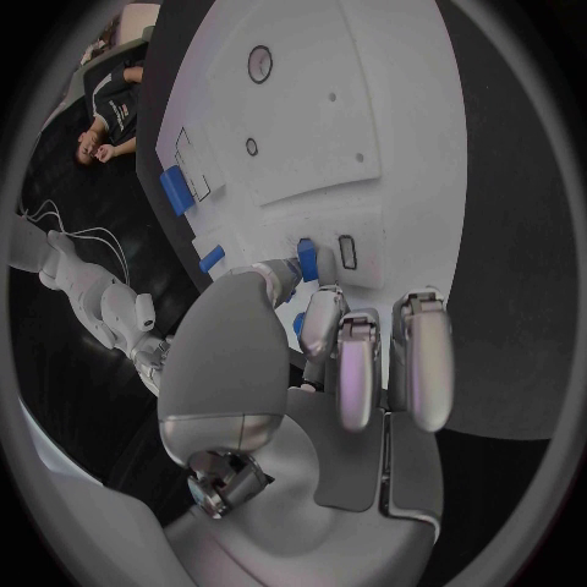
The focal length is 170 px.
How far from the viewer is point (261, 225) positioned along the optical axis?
157mm

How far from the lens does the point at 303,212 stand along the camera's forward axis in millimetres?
130

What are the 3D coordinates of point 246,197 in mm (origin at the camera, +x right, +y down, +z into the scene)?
(-52, -81, 156)

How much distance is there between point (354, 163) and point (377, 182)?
1.8 centimetres

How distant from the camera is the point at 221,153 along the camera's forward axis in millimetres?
137

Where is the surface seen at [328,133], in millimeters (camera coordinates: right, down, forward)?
(19, -77, 80)

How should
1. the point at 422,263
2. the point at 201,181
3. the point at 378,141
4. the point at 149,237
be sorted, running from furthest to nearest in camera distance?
1. the point at 149,237
2. the point at 201,181
3. the point at 422,263
4. the point at 378,141

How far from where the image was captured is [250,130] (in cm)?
10.4

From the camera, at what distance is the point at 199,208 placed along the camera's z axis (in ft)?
0.718

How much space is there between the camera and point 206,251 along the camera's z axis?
257mm

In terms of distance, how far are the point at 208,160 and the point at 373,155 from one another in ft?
0.534

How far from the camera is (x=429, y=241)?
3.36 inches

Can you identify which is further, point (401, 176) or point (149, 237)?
point (149, 237)

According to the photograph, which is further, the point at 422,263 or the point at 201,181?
the point at 201,181

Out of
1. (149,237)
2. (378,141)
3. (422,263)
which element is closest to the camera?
(378,141)

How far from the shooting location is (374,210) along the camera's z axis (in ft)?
0.307

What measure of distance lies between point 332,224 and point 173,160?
264 mm

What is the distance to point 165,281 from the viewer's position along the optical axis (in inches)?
33.98

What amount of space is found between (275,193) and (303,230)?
3.4 cm

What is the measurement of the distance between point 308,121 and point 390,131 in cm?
4.9

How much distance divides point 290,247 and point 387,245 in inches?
3.30

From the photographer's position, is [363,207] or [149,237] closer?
[363,207]

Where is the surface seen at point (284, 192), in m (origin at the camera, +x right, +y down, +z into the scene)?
(-0.009, -0.065, 0.121)
